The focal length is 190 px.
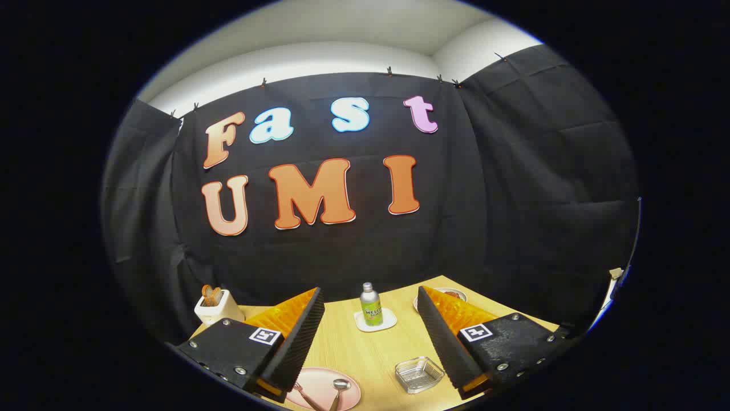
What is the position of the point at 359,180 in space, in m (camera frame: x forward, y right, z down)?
(0.780, -0.043, -0.162)

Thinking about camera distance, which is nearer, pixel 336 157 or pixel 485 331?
pixel 485 331

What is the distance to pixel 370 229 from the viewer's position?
2.608 ft

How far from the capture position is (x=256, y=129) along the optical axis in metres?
0.683

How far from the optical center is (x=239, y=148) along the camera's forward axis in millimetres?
667

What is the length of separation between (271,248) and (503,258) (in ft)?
3.837

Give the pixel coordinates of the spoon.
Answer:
(340,385)

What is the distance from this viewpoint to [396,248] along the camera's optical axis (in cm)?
82.3

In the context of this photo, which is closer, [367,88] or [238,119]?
[238,119]

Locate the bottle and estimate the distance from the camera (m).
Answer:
[370, 305], 0.470 m

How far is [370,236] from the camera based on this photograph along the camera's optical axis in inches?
31.29

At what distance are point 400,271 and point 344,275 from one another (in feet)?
0.857

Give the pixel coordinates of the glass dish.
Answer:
[419,374]

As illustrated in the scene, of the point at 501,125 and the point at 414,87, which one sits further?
the point at 414,87

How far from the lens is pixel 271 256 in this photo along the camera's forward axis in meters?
0.711

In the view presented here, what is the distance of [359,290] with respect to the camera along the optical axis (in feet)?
2.585

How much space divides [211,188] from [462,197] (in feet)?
4.120

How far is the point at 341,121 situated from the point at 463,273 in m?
1.105

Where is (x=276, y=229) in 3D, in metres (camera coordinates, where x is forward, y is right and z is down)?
(0.714, -0.389, 0.079)

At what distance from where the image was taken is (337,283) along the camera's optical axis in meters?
0.769
